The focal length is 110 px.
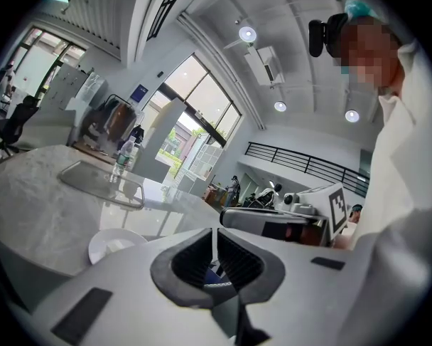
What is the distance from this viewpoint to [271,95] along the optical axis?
3.962 meters

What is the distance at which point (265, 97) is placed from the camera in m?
4.285

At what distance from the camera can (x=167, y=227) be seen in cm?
35.8

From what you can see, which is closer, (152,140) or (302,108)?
(152,140)

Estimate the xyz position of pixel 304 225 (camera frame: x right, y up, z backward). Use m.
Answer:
(0.117, -0.068, -0.109)

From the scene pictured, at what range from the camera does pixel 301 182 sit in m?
3.233

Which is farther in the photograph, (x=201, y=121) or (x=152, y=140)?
(x=201, y=121)

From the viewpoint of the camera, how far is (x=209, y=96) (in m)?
3.532

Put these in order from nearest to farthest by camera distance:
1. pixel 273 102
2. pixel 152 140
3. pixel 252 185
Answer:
pixel 152 140 < pixel 273 102 < pixel 252 185

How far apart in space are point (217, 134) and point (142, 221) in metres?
4.313

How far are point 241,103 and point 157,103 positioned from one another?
3385mm

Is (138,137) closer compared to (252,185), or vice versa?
(138,137)

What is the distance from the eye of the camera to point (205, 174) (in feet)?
10.544

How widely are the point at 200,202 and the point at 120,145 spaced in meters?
2.510

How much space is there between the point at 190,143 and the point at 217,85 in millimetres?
2642

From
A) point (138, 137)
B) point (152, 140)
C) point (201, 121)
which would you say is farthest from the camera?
point (201, 121)

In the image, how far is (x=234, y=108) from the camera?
446.0 centimetres

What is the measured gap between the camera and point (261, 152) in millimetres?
4741

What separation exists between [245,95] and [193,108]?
2.266 metres

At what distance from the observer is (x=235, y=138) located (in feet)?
15.146

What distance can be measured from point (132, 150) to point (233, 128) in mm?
4806

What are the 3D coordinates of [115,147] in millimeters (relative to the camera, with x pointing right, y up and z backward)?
(-2355, 610, -1928)

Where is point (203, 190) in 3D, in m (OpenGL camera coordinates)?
(-0.366, -0.536, -3.118)
